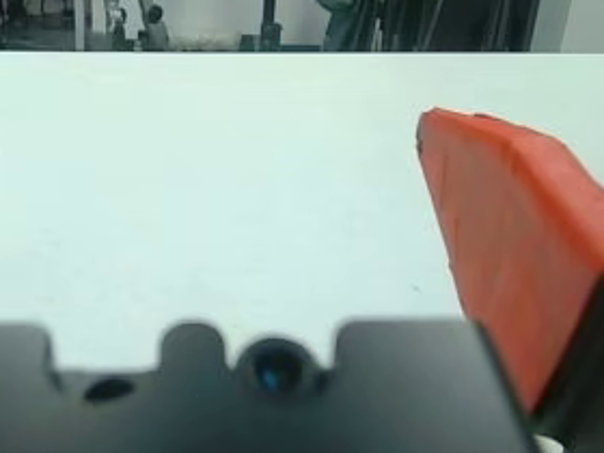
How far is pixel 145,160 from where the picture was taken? Approx. 40.0 cm
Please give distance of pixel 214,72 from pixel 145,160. Approx. 23.9 cm
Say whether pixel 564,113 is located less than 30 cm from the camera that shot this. Nope
